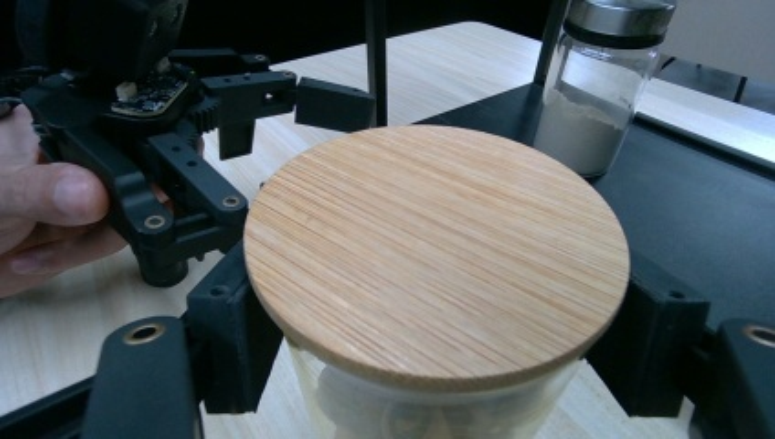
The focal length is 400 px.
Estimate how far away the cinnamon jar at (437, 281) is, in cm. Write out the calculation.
Physical size ≈ 5.5 cm
Endpoints: (251, 281), (627, 281)
Apparent size = 627 − 251 = 376 px
Depth = focal length × physical size / apparent size = 400 × 5.5 / 376 = 5.9 cm
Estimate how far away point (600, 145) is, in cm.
26.2
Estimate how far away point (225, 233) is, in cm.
12.8
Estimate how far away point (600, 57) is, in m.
0.227
